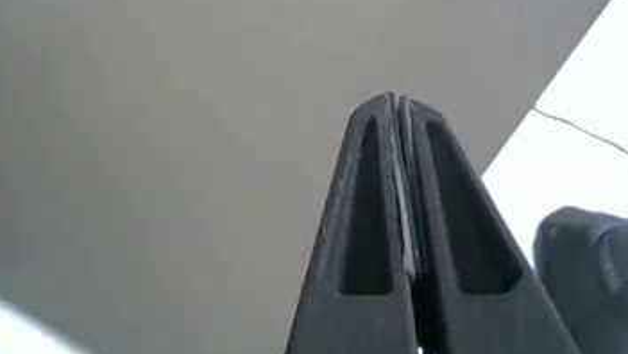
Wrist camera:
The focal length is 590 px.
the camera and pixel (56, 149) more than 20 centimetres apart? Yes
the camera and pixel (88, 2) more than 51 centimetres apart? No
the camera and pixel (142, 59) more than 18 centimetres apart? Yes
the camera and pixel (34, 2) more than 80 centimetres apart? No
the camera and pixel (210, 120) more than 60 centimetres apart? No
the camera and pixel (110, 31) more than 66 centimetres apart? No
